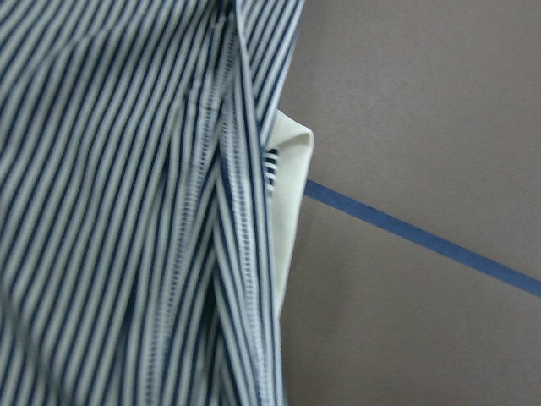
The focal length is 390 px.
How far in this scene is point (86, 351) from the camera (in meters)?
0.17

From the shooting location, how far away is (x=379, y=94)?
0.26 metres

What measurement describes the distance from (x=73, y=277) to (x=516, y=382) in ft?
0.84

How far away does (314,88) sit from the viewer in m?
0.25

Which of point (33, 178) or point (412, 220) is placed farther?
point (412, 220)

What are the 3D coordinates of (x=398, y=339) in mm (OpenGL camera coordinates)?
(72, -78, -222)

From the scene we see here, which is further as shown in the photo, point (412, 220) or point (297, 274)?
point (412, 220)

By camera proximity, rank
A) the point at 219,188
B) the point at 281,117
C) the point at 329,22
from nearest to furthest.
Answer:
the point at 219,188 < the point at 281,117 < the point at 329,22

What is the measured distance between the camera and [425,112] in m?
0.26

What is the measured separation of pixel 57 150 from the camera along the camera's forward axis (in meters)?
0.19

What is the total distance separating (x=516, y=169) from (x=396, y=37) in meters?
0.12

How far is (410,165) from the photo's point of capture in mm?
251

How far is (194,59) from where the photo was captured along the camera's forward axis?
0.22 meters

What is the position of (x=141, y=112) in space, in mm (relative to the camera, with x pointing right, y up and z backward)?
(-69, 47, -209)

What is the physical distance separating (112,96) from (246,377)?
0.521ft

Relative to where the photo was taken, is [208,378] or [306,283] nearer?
[208,378]

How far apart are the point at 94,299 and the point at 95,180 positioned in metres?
0.06

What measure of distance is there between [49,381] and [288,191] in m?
0.14

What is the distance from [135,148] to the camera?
0.20 meters

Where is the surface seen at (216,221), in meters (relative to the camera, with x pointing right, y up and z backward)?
(-0.028, -0.010, -0.199)

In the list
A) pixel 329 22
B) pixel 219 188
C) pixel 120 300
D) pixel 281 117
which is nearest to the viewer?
pixel 120 300

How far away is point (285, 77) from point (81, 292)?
167 millimetres

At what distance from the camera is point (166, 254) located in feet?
0.63
